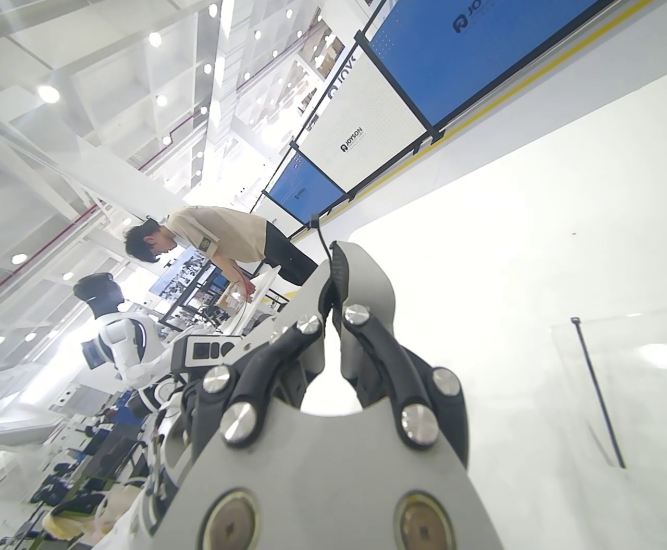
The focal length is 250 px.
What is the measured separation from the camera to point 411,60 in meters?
1.858

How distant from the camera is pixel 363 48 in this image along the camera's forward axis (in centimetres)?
190.0

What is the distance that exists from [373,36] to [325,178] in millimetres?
1513

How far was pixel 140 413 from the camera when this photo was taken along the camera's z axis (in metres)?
1.423

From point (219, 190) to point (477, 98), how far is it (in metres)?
5.310

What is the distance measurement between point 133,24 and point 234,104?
1930 mm

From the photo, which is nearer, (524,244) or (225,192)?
(524,244)

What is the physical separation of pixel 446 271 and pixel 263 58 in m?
6.359

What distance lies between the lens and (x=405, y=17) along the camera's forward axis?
1674mm

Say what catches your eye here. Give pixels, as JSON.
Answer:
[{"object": "clear sheet", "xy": [634, 333]}]

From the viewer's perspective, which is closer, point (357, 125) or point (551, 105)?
point (551, 105)

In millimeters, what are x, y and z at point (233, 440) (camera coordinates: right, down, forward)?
(-25, 42, 55)

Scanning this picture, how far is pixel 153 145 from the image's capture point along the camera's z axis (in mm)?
4414

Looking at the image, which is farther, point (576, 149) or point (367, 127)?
point (367, 127)

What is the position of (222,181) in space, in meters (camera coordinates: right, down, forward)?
(-2.733, -1.984, 5.523)

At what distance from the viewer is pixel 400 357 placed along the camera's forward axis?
0.244 ft

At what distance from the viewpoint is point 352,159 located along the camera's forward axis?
2.759 m

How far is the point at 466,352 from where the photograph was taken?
0.277 metres
